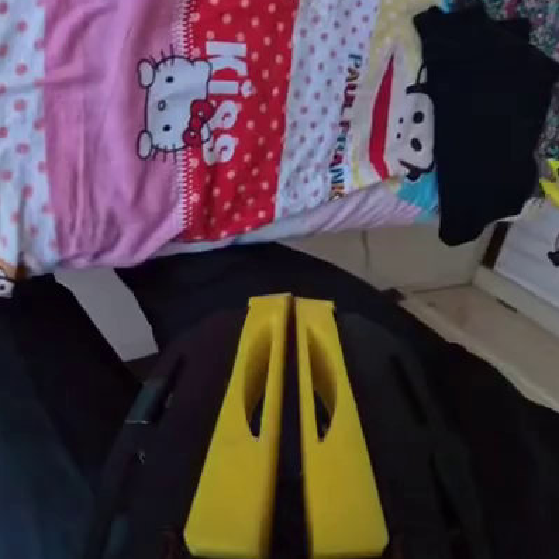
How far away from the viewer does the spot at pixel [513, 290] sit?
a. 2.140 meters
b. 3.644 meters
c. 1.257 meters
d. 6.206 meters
a
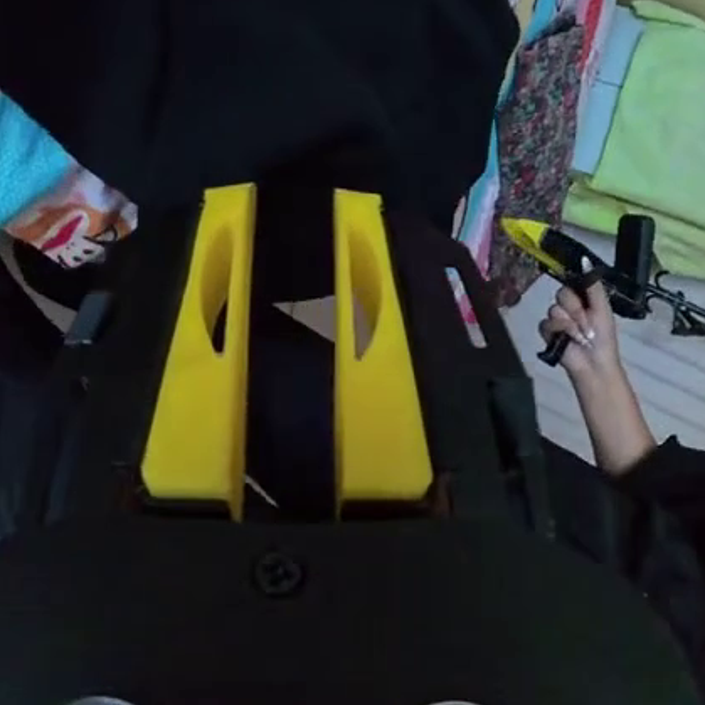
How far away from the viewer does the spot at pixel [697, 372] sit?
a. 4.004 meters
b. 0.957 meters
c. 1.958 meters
c
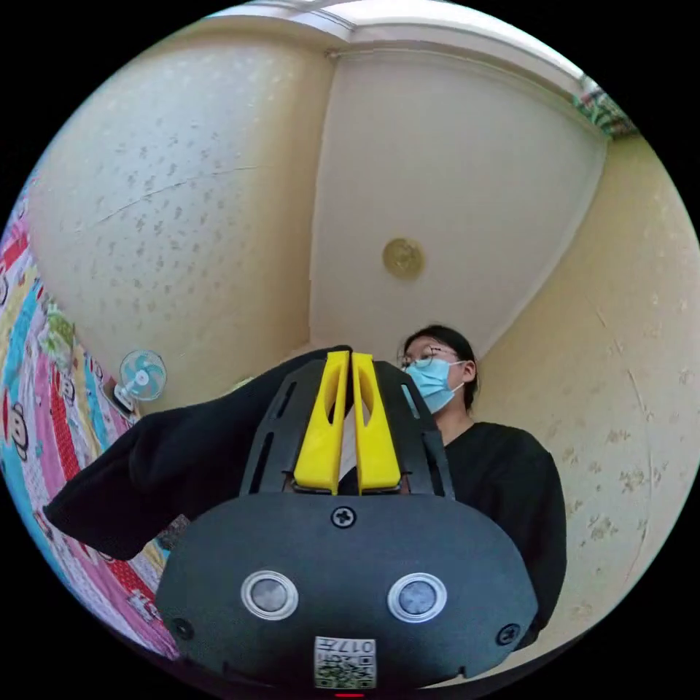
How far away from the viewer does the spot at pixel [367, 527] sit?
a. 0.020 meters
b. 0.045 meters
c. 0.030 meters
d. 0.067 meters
b
